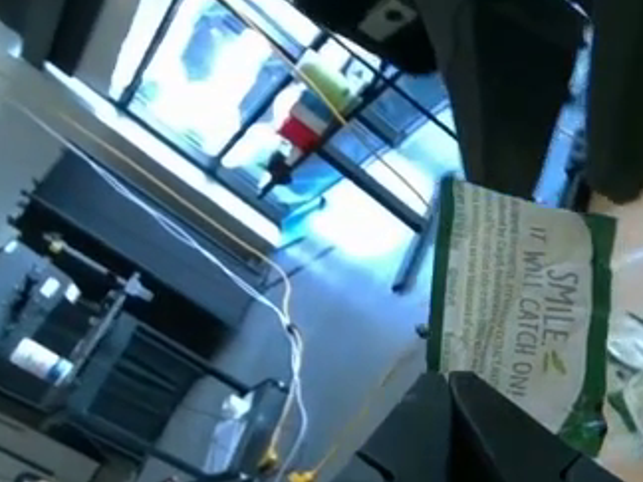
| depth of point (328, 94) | 2.19 m |
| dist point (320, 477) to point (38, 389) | 1.24 m |
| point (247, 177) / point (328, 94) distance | 2.15 m |
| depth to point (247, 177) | 4.27 m |
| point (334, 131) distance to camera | 2.22 m |
